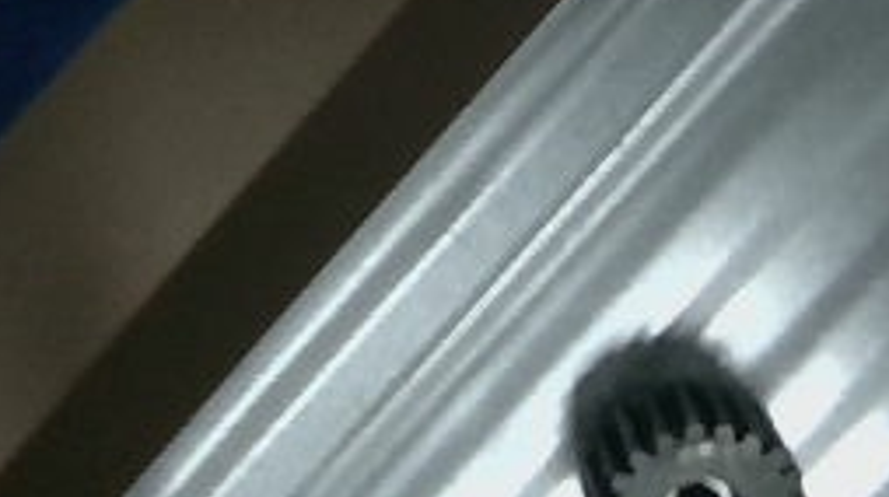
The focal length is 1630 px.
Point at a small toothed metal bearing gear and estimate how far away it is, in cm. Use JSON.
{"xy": [691, 477], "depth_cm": 15.9}
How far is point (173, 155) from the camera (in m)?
0.162
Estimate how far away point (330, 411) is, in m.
0.167
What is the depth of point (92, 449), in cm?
16.7
